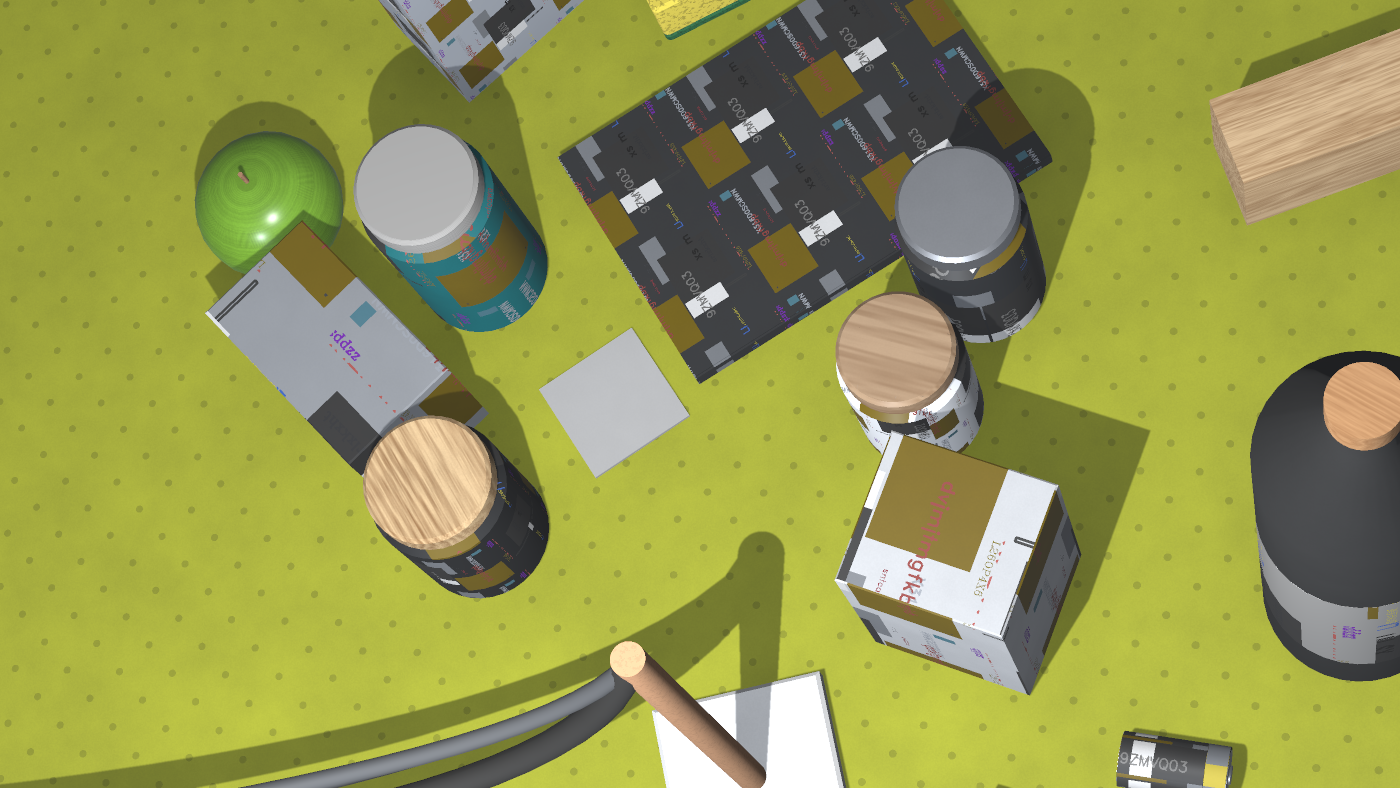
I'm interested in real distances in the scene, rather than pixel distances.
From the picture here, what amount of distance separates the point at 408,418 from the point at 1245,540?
0.404 metres

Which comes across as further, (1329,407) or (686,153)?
(686,153)

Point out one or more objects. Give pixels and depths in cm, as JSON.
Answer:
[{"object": "box", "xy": [960, 561], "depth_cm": 134.0}]

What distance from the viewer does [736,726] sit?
1.458 m

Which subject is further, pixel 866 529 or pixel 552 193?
pixel 552 193

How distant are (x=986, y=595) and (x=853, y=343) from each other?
0.144m

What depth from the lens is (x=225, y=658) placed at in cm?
153.4

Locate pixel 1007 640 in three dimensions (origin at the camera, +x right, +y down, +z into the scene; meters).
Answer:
(0.135, 0.108, 1.343)

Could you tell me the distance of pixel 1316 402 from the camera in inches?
46.44

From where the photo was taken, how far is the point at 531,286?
5.040 ft

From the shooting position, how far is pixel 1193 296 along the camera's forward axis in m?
1.490

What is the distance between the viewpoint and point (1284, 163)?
1439 millimetres

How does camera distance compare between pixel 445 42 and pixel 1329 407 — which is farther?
pixel 445 42

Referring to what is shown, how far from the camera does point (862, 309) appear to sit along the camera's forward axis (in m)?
1.412

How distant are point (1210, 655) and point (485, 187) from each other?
0.407 meters

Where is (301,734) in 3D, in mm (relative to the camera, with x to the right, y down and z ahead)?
(-197, 168, 1515)

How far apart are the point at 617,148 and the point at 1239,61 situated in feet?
1.033

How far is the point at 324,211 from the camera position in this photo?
1542 millimetres
